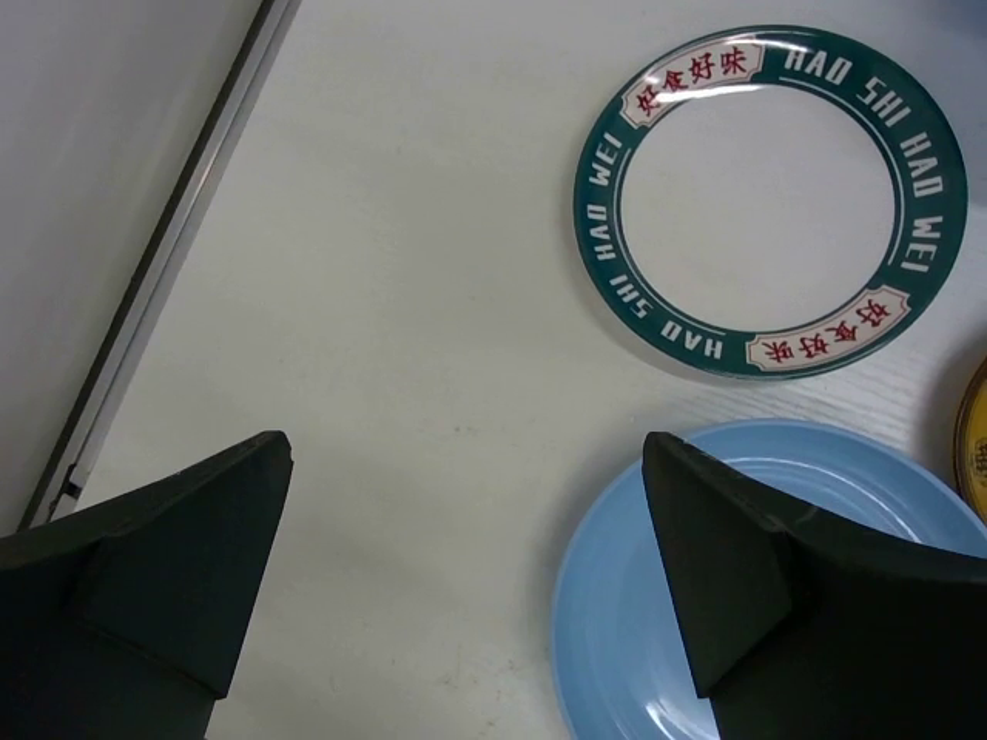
Please find the distance between the plate seen at x=619, y=654 and the gripper's fingertips. Measure in meters.
=> 0.194
